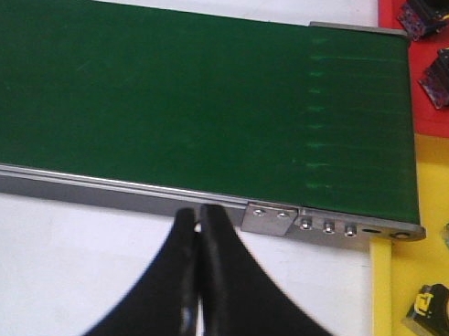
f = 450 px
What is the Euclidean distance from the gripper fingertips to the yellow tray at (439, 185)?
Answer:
~12.4 in.
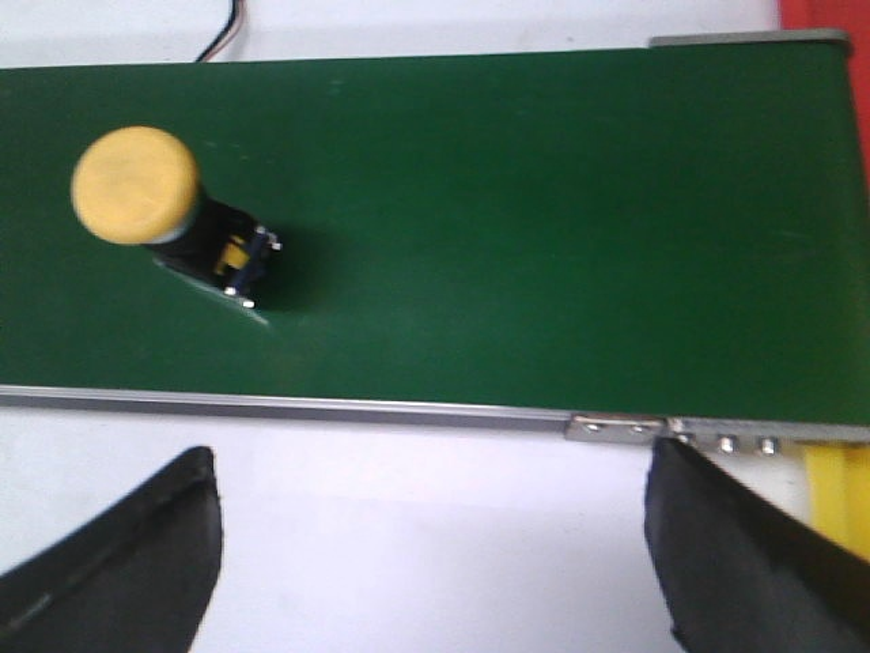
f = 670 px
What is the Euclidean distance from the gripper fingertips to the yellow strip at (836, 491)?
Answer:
~8.4 in.
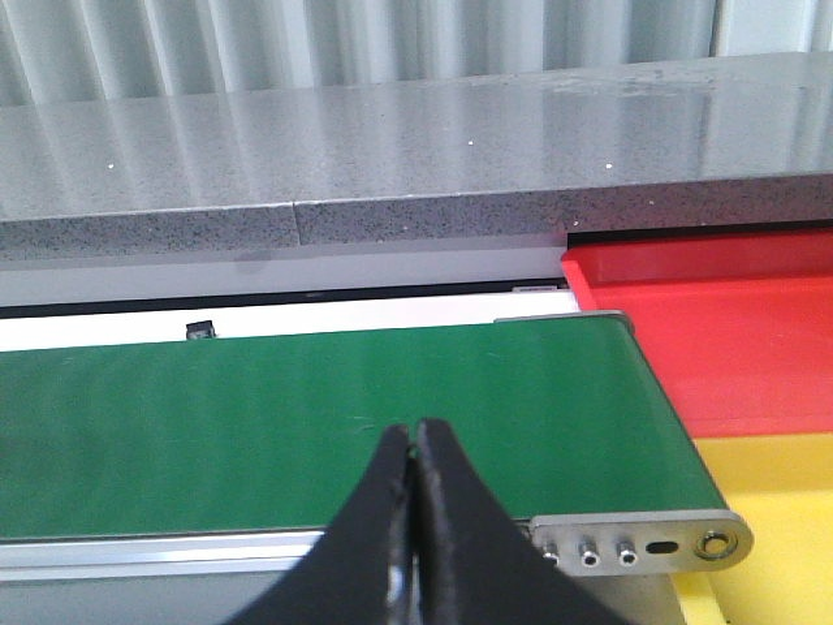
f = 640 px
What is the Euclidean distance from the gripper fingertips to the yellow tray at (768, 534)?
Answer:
~10.5 in.
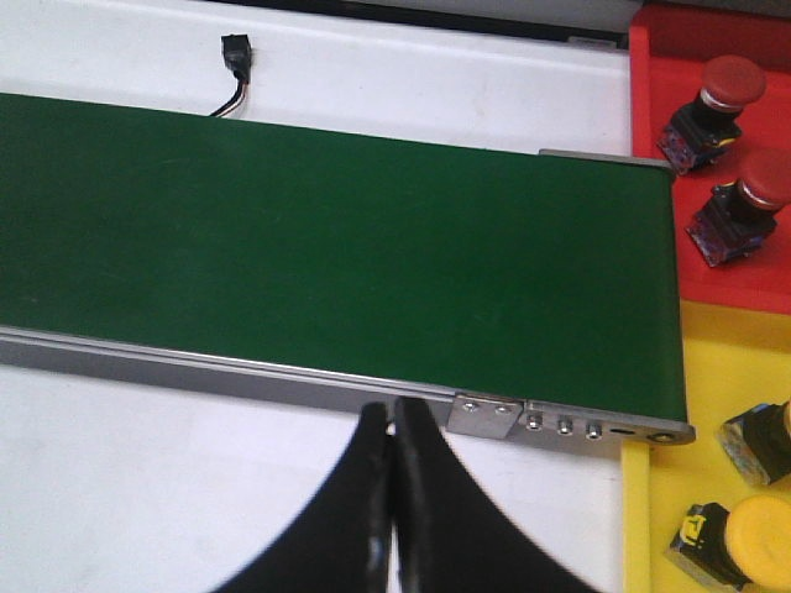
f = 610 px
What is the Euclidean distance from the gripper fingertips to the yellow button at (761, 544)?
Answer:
~8.6 in.
